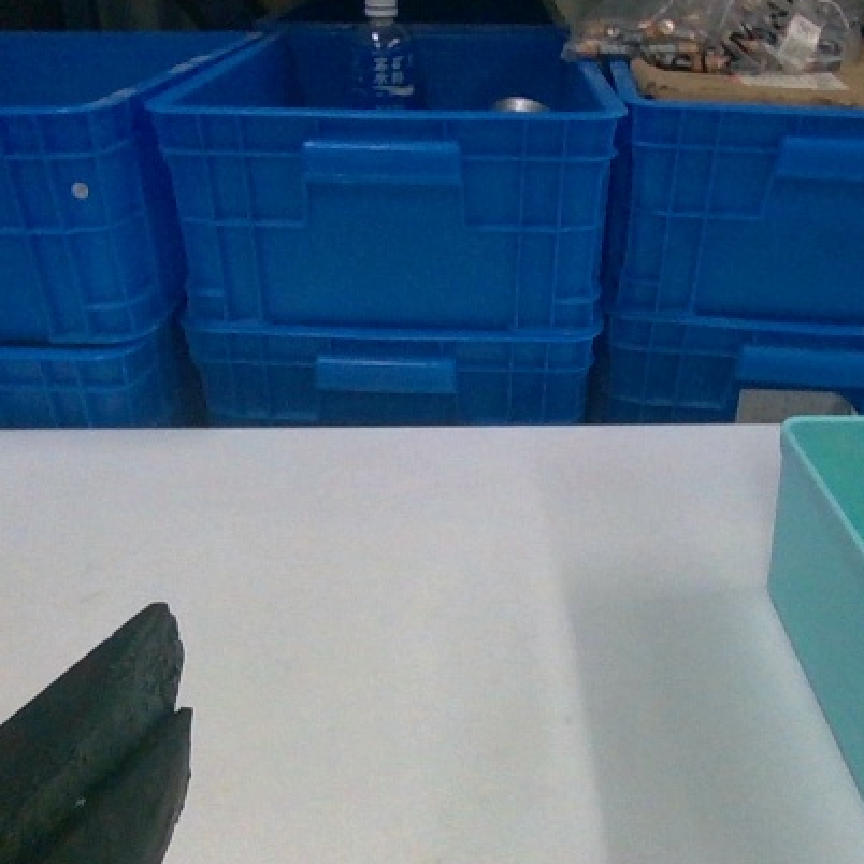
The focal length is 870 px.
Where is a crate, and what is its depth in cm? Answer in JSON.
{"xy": [450, 213], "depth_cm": 59.3}
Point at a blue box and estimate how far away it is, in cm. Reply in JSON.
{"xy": [845, 216], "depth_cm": 61.8}
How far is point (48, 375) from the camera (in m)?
0.61
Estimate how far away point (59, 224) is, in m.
0.56
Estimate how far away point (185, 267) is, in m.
0.66
